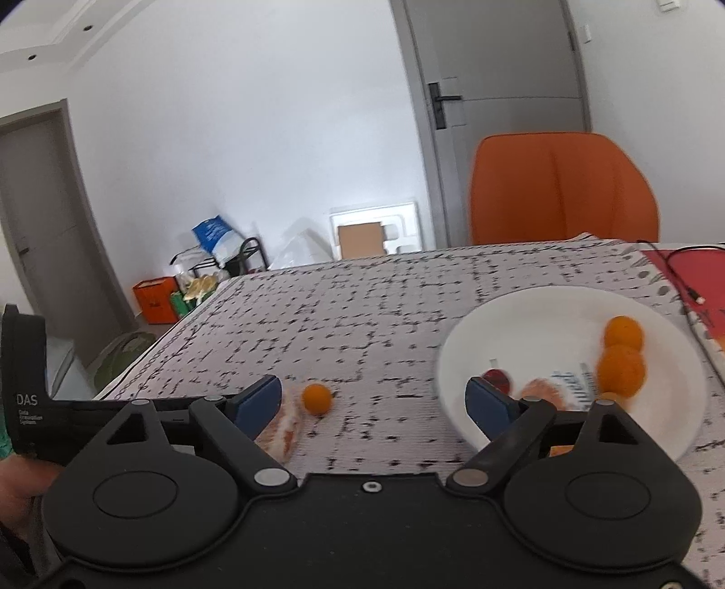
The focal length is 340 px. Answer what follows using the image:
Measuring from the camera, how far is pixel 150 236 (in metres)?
2.094

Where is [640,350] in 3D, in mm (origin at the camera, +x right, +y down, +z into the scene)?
(208, 40, 199)

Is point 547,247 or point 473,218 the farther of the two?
point 473,218

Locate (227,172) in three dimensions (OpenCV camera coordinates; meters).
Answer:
(-0.856, -0.749, 1.775)

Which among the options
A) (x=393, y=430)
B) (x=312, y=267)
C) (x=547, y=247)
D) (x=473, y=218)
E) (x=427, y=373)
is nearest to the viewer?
(x=393, y=430)

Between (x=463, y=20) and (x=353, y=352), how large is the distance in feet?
5.452

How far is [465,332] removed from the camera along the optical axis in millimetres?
260

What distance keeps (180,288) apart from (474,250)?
7.062ft

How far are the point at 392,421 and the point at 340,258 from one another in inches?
64.11

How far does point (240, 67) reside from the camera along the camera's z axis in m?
1.445

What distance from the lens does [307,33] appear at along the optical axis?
131.1 cm

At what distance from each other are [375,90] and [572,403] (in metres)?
1.642

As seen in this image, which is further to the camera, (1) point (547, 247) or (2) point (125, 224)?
(2) point (125, 224)

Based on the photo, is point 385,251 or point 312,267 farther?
point 385,251

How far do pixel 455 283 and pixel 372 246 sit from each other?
1393 mm

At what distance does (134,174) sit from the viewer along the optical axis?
186.4cm

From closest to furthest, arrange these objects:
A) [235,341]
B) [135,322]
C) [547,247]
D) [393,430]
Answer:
[393,430] < [235,341] < [547,247] < [135,322]

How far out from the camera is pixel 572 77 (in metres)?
1.163

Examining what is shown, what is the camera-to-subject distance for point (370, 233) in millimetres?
1737

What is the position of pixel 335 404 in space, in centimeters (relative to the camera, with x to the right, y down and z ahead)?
(-3.0, 8.6, 26.6)

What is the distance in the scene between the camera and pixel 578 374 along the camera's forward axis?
0.224 m

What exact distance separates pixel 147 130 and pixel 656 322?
2.566 metres

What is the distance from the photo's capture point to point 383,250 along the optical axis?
69.09 inches
